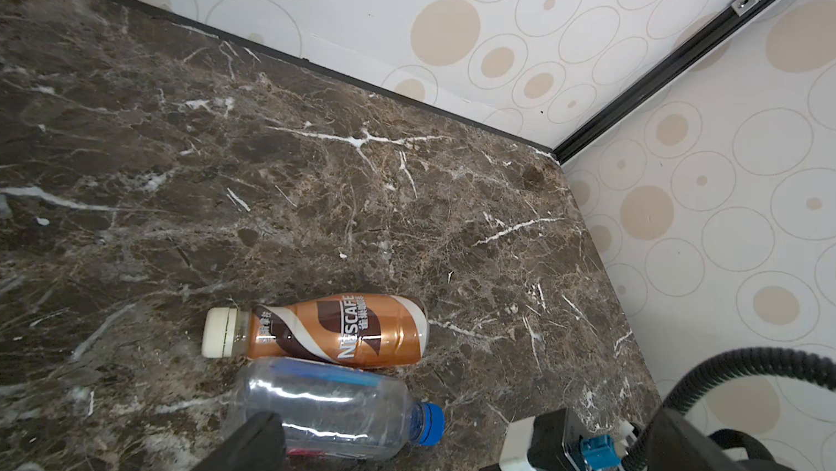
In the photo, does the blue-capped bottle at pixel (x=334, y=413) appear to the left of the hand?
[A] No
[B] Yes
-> [B] Yes
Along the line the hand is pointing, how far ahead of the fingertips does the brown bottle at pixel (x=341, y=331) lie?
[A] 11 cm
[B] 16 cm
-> [B] 16 cm
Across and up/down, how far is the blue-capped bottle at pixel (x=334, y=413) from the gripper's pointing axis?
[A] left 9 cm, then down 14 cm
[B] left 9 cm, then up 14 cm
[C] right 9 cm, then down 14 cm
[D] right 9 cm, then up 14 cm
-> [A] left 9 cm, then down 14 cm
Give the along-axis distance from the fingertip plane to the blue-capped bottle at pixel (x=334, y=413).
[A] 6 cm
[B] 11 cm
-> [B] 11 cm
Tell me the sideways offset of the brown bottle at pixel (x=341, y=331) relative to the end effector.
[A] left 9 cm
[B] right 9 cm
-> [A] left 9 cm
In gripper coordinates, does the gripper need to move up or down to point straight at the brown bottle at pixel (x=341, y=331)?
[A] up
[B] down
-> [B] down
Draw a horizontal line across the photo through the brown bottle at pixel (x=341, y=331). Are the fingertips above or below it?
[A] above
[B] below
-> [B] below
